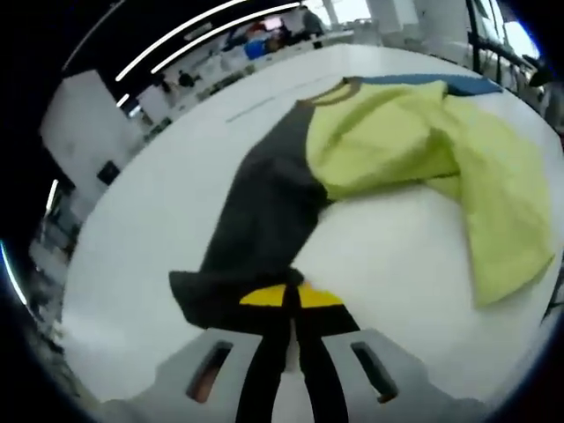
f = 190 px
The z-distance from the camera to pixel x=165, y=213 is 25 cm.
Seen from the camera, the dark sleeve near x=256, y=229 lies at a depth of 16 cm.
The distance from the camera to pixel x=409, y=221 is 12 cm.
In this image, the depth of pixel x=385, y=220 is roughly 13 cm.
The z-distance from the camera to pixel x=269, y=247 is 15 cm.
The scene depth at pixel x=380, y=162 is 14 cm.
Of pixel x=175, y=167 and pixel x=132, y=153, the one in front from the camera's view is pixel x=175, y=167.
